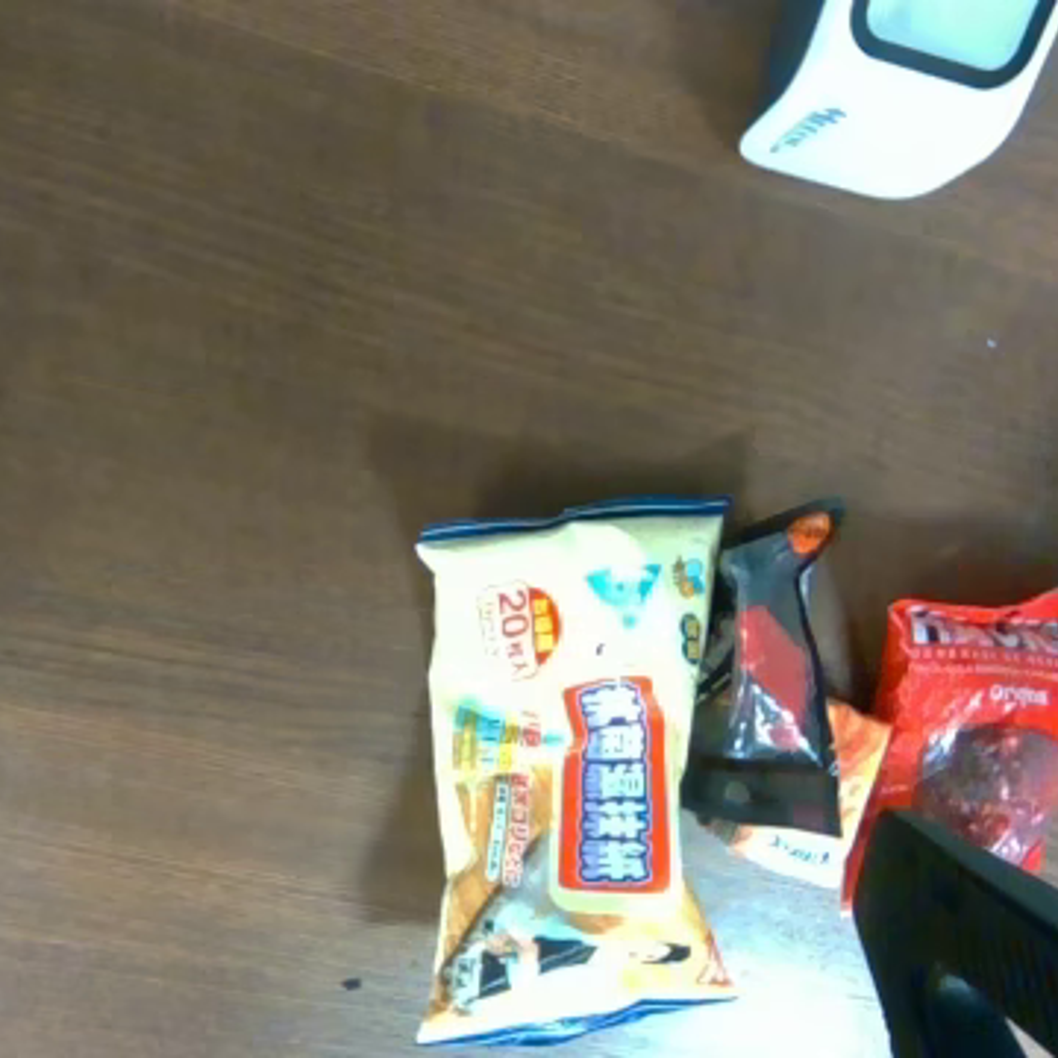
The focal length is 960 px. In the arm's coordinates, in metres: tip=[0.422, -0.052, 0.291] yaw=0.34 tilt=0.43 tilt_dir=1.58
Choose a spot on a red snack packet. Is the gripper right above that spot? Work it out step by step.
Red snack packet: pixel (985, 692)
Going straight down, the gripper lands at: (287, 576)
Gap right in the picture ≈ 0.290 m
Gap up in the picture ≈ -0.045 m
Picture right, in the arm's axes = (cos(yaw), sin(yaw)) = (cos(0.34), sin(0.34)) = (0.943, 0.333)
Picture up, in the arm's axes = (-sin(yaw), cos(yaw)) = (-0.333, 0.943)
Move = gap right * picture right + gap up * picture up = 0.290 * (0.943, 0.333) + (-0.045) * (-0.333, 0.943) = (0.288, 0.054) m
New position = tip + move = (0.422, -0.052) + (0.288, 0.054) = (0.710, 0.002) m
Length of the move = sqrt(0.288^2 + 0.054^2) = 0.293 m
Lined up (within 0.02 m)? 0.293 >= 0.02, so no
